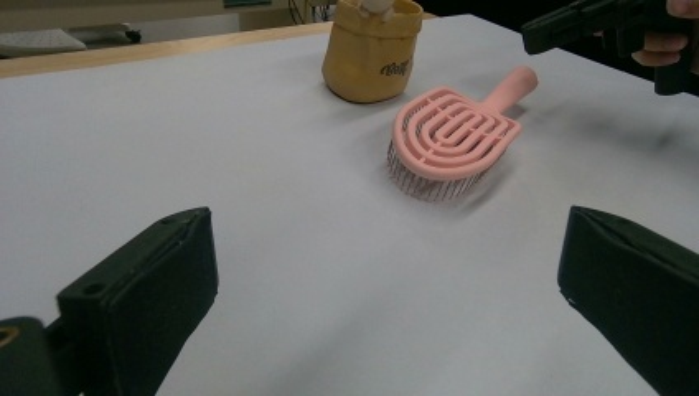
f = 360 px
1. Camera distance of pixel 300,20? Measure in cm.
161.7 centimeters.
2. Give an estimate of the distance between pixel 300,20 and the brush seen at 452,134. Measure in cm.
159.7 centimeters.
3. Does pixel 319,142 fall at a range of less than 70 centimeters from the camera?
Yes.
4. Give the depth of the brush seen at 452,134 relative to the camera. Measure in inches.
9.6 inches.
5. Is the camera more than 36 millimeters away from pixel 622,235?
Yes.
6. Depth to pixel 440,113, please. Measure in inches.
10.3 inches.
